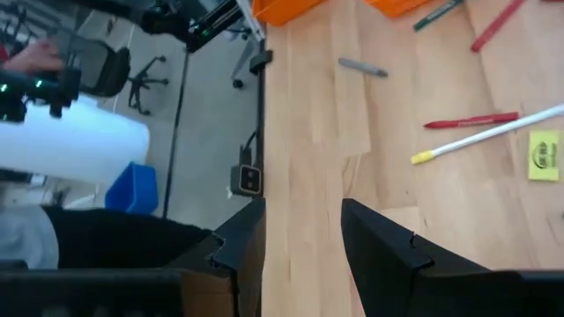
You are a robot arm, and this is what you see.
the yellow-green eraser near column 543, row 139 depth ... 10 inches
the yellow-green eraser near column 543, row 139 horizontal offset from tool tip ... 9 inches to the right
